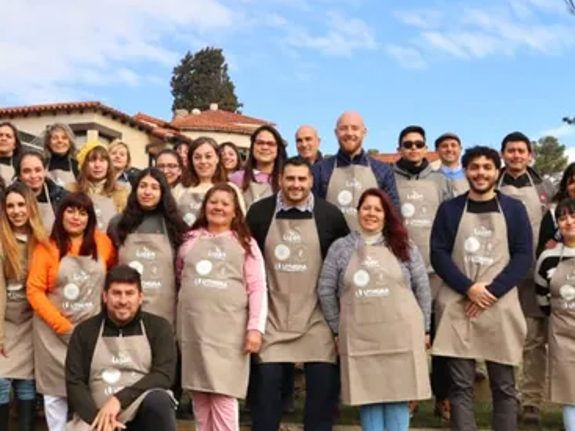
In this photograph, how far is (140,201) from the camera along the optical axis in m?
5.86

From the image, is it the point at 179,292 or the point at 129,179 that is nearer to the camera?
the point at 179,292

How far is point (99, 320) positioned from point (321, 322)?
4.54ft

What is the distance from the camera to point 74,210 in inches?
221

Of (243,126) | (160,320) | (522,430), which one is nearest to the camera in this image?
(160,320)

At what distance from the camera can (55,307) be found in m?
5.60

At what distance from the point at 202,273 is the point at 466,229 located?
5.45 ft

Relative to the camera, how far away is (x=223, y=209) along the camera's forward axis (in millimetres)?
5722

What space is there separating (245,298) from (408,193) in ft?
5.89

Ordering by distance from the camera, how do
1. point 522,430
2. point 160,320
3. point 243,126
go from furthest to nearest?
point 243,126 > point 522,430 > point 160,320

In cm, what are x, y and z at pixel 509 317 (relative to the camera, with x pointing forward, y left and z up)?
(573, -135, -62)

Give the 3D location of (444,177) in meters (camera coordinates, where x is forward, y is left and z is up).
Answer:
(7.33, -1.23, 0.30)

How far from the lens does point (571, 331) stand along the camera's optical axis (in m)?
5.82

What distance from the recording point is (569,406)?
575 cm

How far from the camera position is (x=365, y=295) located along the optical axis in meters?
5.62

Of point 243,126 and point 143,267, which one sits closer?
point 143,267

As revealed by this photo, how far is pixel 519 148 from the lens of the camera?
22.6 ft

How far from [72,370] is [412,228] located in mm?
2742

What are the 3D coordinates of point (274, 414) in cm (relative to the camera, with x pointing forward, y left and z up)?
(577, 8, -122)

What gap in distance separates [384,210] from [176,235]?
1.32 m

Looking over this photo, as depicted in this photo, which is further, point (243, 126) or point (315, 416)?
point (243, 126)

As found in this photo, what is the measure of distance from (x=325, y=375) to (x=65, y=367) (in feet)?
5.18

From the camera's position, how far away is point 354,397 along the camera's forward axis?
5.52 meters
